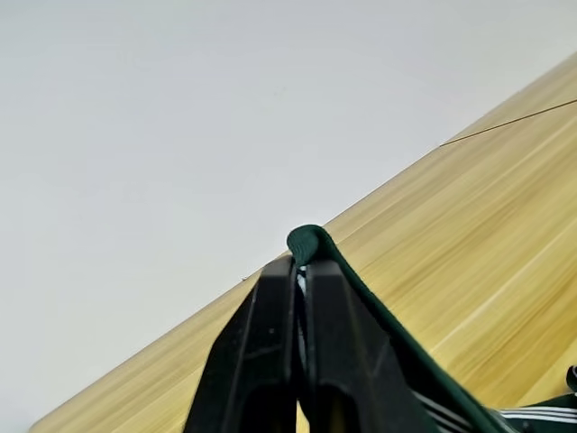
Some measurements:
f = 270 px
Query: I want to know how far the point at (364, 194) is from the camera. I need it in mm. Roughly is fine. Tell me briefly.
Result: Roughly 983 mm.
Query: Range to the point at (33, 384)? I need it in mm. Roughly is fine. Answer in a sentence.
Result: I'd say 729 mm.
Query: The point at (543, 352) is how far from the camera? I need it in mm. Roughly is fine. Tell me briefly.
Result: Roughly 227 mm.
